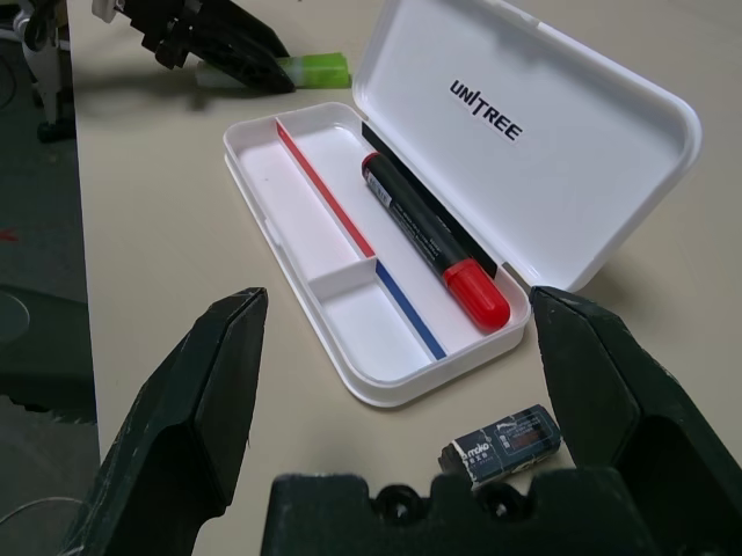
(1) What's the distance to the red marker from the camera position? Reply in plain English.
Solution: The depth of the red marker is 9 in.
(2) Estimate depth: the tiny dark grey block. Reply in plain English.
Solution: The distance between the lens and the tiny dark grey block is 6 in.
